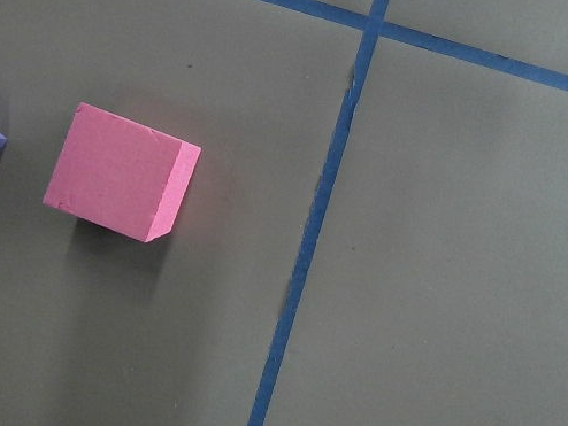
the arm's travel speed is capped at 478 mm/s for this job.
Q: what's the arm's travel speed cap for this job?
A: it's capped at 478 mm/s.
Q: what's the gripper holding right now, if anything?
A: nothing that i can see
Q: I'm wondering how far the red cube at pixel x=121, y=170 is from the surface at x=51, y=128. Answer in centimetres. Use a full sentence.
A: The straight-line distance between the surface at x=51, y=128 and the red cube at pixel x=121, y=170 is 10.5 cm.
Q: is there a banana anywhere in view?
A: no, there isn't
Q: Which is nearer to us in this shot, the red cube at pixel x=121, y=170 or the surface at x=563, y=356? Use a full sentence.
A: Between the red cube at pixel x=121, y=170 and the surface at x=563, y=356, the one closer to the camera is the red cube at pixel x=121, y=170.
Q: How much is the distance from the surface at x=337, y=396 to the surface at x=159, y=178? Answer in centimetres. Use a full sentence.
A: distance from the surface at x=337, y=396 to the surface at x=159, y=178 is roughly 19.3 cm
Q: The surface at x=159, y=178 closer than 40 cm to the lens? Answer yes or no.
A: Yes
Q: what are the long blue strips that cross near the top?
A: they look like lines of blue tape on the grey surface.
